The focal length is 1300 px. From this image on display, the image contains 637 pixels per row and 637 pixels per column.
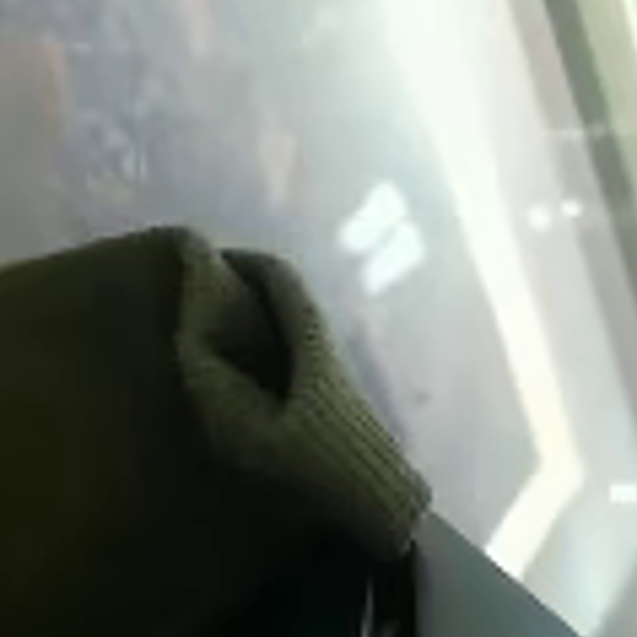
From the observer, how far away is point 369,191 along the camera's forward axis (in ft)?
1.779

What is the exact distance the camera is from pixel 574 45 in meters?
0.738

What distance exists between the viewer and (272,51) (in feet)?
1.653

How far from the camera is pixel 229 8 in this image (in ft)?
1.594

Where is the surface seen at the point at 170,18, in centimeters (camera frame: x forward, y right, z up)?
(45.7, -5.2, 10.5)

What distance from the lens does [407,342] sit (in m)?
0.551

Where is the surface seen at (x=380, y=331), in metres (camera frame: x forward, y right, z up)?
(0.534, 0.026, -0.006)

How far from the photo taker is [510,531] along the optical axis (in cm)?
59.8

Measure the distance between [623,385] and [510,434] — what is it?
0.140m

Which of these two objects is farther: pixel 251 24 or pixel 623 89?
pixel 623 89

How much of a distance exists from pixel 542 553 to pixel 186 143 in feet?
0.942

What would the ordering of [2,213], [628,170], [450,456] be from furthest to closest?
[628,170] > [450,456] > [2,213]

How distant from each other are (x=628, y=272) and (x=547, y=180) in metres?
0.103

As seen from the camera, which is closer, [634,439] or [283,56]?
[283,56]

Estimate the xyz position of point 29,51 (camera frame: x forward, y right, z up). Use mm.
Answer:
(400, -88, 82)

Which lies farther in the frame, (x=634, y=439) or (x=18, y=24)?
(x=634, y=439)

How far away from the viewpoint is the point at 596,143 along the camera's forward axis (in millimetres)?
744

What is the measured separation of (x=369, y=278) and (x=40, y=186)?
17.5 centimetres

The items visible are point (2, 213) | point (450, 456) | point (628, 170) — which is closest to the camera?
point (2, 213)

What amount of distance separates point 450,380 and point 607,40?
30.8 cm

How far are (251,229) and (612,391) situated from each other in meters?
0.312

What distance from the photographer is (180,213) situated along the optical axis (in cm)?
44.5

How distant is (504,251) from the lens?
632 millimetres
